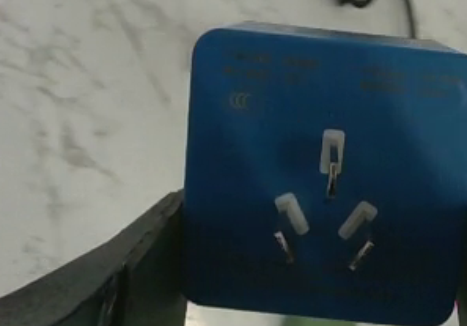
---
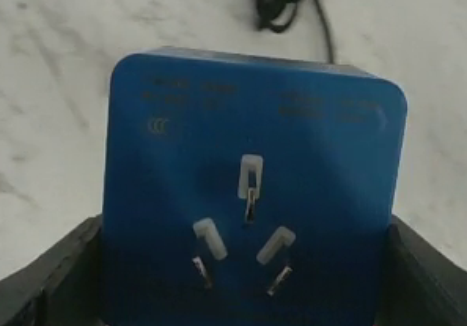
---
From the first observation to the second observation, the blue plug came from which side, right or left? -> Right
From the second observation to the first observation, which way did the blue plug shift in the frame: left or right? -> Right
